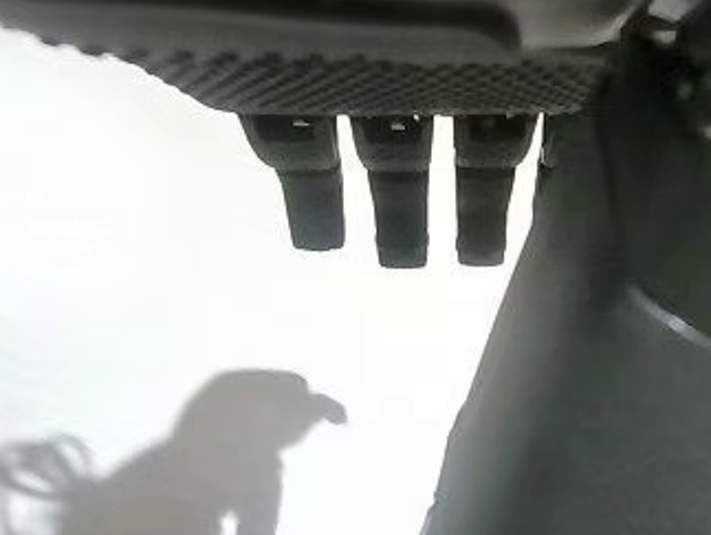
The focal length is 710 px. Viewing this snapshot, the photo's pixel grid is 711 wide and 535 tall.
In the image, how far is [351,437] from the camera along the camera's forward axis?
63.6 cm

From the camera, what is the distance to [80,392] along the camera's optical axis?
597 mm

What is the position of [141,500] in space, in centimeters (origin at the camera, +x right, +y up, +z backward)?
(-16.0, -17.9, -58.2)

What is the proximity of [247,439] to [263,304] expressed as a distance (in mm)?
117

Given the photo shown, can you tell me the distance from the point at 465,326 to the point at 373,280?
0.332ft

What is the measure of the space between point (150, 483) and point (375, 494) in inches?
7.07

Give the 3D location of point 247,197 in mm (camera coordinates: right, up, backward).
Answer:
(-98, 65, -688)

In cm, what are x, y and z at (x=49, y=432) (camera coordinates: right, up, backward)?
(-22.5, -12.4, -57.9)

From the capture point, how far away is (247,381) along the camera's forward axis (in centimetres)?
63.4

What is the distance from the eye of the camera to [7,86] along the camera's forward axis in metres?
0.67

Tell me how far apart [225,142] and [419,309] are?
0.24 metres

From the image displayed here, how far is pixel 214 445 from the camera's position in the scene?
2.006 ft

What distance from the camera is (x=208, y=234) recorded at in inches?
26.36

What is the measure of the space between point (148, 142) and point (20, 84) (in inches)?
4.39

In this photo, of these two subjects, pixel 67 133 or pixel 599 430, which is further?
pixel 67 133

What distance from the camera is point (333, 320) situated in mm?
667

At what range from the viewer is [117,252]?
2.120 ft

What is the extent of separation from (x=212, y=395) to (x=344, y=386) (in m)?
0.11

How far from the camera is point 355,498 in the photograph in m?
0.62
